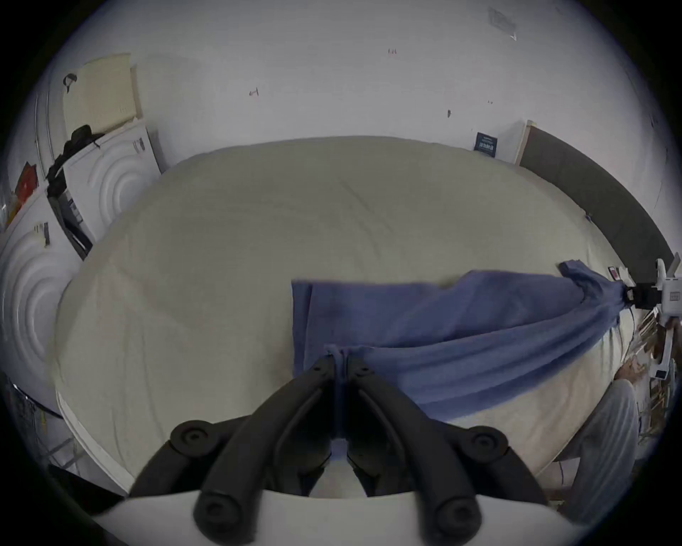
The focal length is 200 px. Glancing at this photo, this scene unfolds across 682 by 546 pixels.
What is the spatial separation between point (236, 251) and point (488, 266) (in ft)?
1.17

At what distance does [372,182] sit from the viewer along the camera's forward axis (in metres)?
0.40

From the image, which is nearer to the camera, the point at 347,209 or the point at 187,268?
the point at 187,268

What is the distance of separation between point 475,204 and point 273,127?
92.4cm

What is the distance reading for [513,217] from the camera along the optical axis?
0.34 metres

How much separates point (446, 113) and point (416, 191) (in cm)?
84.9

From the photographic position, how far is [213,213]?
1.069 feet

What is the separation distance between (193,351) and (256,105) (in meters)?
1.04

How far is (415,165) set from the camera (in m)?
0.51

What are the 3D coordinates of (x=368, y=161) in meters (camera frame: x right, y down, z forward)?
(0.074, -0.308, 0.498)

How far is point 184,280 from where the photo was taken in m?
0.22

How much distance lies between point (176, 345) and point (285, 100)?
1018 millimetres

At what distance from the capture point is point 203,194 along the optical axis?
39.1cm

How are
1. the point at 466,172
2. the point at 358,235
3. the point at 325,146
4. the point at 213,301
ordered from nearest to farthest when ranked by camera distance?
the point at 213,301 → the point at 358,235 → the point at 466,172 → the point at 325,146

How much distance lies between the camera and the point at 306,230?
28.1 centimetres

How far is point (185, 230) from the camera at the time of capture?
29.3cm

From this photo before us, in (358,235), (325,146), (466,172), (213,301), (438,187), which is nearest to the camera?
(213,301)

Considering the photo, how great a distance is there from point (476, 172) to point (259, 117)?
958 millimetres

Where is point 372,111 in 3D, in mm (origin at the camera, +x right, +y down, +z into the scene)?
(148, -769, 749)

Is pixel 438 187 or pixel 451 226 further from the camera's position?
pixel 438 187

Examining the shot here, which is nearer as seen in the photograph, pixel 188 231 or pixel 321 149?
pixel 188 231

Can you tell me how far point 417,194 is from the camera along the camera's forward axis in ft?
1.20

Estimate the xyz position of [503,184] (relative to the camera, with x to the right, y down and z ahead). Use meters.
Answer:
(0.540, -0.298, 0.487)
